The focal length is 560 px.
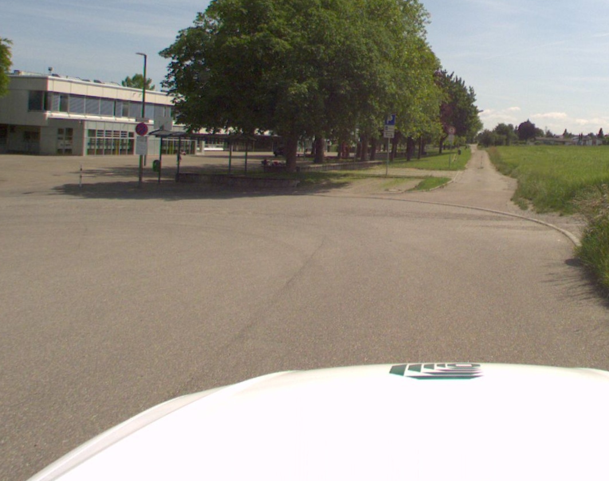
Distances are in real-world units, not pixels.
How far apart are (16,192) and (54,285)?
2030 centimetres

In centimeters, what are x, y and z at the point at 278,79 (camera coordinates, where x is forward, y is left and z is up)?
(2288, 96, 652)

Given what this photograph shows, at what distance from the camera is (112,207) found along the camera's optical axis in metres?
20.3

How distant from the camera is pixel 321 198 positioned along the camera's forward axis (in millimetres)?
21173

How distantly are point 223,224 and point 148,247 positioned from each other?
11.1ft

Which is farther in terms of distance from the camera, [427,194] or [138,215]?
[427,194]

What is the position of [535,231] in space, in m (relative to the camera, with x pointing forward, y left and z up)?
(10.62, -4.68, 0.11)

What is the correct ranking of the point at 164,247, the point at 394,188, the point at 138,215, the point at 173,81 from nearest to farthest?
the point at 164,247 → the point at 138,215 → the point at 394,188 → the point at 173,81

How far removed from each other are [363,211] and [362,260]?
7.77 metres

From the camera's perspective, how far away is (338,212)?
52.3 feet

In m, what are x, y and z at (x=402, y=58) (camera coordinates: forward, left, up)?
(38.44, -7.10, 12.96)

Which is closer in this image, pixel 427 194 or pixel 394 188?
pixel 427 194

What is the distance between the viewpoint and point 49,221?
1602cm

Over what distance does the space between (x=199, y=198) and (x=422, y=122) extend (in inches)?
1191

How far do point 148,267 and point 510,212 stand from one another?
9664mm

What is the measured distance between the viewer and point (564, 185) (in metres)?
15.3

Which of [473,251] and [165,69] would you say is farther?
[165,69]

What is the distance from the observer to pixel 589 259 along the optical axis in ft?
21.9

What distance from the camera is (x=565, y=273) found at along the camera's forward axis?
22.0 feet

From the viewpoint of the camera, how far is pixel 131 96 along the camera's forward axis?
72511 millimetres

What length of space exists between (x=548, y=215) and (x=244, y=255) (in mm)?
8053

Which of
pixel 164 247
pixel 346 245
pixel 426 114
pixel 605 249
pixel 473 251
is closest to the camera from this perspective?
pixel 605 249

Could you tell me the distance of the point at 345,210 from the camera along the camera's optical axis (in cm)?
1670
